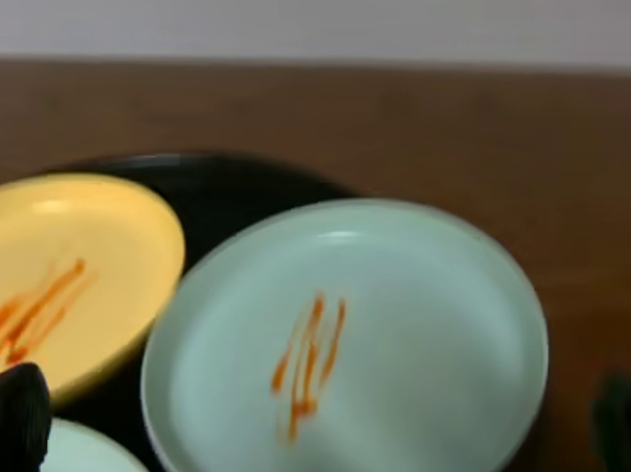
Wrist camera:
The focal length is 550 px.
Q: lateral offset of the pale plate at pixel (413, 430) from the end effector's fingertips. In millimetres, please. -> right: 44 millimeters
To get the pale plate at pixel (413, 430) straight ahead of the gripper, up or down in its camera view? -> down
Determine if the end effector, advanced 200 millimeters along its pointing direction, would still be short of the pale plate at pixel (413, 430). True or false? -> false
